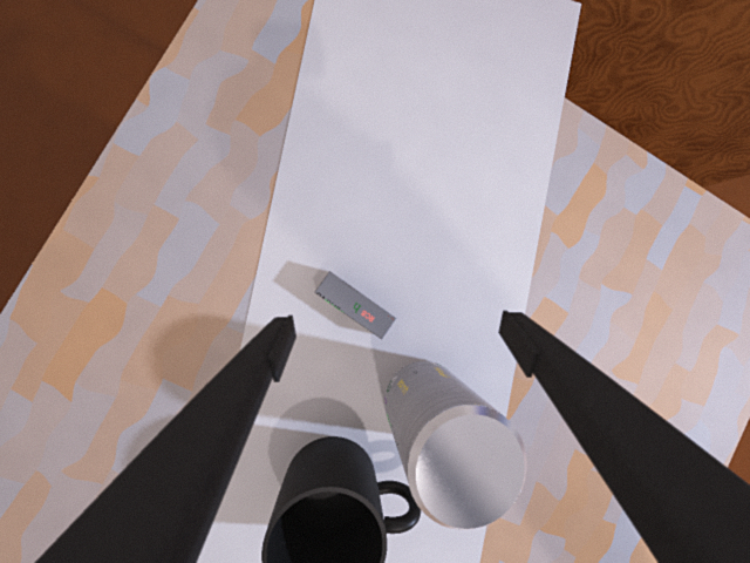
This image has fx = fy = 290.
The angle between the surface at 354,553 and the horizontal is 89°.
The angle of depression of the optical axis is 84°.
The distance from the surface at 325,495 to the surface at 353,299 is 0.180 meters.
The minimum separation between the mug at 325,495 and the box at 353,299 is 0.099 meters.
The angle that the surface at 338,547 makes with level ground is 89°.
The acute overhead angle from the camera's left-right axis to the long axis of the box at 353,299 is 35°.
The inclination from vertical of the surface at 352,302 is 90°.
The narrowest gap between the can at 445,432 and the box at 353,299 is 0.037 meters.
